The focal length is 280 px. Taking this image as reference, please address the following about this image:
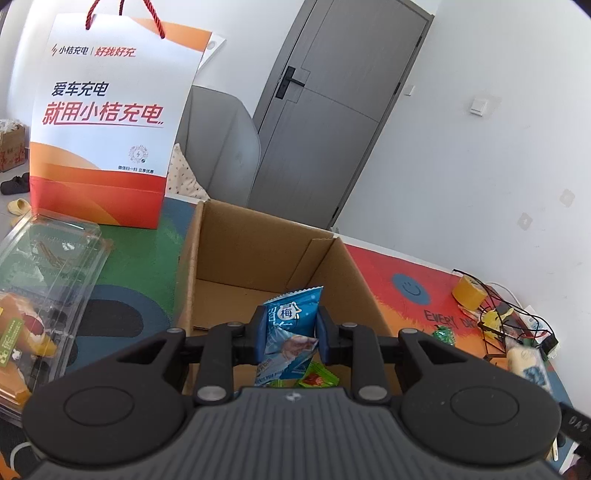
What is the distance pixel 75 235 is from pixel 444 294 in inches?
25.18

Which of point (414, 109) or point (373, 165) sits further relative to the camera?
point (373, 165)

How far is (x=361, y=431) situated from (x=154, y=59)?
1.065 ft

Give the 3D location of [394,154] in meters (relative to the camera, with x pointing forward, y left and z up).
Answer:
(1.564, -0.638, 0.576)

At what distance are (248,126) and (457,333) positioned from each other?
79.6cm

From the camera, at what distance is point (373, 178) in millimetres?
1739

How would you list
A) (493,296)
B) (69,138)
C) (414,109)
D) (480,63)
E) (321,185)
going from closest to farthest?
(69,138) < (493,296) < (480,63) < (414,109) < (321,185)

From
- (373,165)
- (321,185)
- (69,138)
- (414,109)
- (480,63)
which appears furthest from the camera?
(321,185)

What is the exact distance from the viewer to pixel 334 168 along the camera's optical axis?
6.199ft

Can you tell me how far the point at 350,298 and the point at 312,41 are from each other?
173.6 cm

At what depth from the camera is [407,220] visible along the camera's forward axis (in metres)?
1.339

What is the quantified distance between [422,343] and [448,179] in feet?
4.161

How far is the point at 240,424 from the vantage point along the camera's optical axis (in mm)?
48

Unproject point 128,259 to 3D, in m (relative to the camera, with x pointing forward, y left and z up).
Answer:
(0.274, 0.186, -0.014)

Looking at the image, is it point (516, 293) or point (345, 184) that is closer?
point (516, 293)

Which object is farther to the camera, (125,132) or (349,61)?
(349,61)

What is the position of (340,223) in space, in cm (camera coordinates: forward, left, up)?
(205.6, -36.6, 17.7)

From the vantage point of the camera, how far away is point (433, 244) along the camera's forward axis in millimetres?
1132

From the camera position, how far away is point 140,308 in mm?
233

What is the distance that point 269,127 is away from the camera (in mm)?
1660

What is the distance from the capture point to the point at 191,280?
0.510ft

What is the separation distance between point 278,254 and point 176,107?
0.653 ft

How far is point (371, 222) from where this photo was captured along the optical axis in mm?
1654
